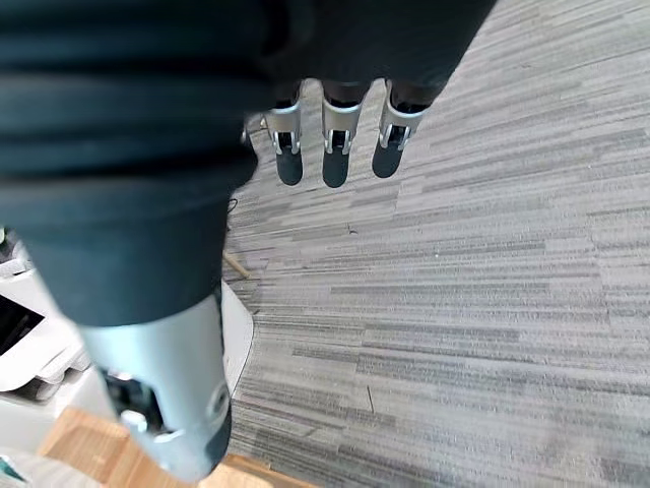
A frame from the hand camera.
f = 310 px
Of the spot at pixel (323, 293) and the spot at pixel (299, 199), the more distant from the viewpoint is the spot at pixel (299, 199).
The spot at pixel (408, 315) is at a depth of 73.8 cm.
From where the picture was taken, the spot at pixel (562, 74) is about 87.9 cm away.
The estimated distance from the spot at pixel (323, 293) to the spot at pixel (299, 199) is 45.3 cm.
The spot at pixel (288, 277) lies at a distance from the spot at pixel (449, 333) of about 52.2 cm.
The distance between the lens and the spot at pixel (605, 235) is 61.1 cm.
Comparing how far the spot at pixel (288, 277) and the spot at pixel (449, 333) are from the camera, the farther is the spot at pixel (288, 277).
